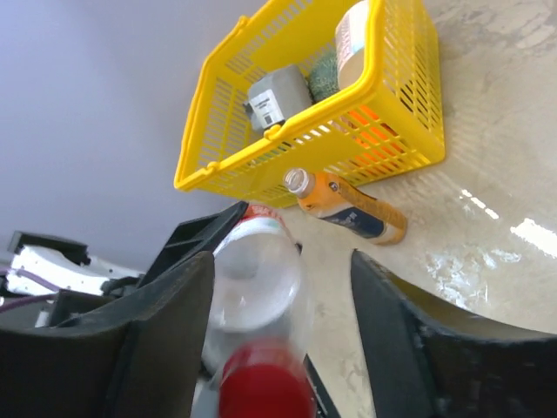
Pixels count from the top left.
> teleop check: sideways distance from claw to the bottle near (325,195)?
Right 51 mm
> need to line the fingers up with the blue label, which way, left or right?
Right
> how much further does the gripper need to advance to be level with the blue label
210 mm
> If the hand keeps moving straight where it points, how far until the fingertips are level with the bottle near (325,195)?
204 mm
